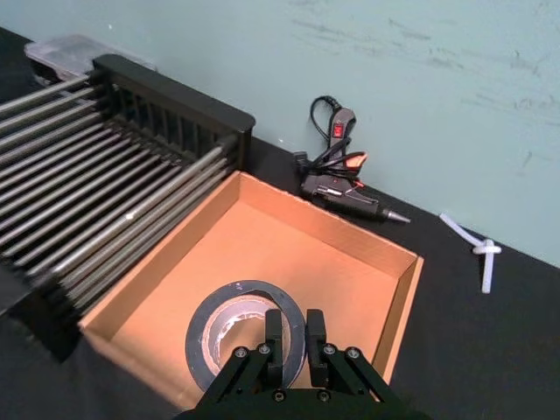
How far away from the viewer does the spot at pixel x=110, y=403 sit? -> Roughly 23.6 cm
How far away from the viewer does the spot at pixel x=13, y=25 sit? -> Roughly 60.5 cm
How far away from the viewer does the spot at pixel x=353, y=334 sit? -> Roughly 29.3 cm
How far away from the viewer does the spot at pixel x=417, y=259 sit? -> Roughly 30.8 cm
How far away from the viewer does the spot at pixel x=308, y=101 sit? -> Roughly 39.9 cm
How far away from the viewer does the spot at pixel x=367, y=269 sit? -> Roughly 34.2 cm
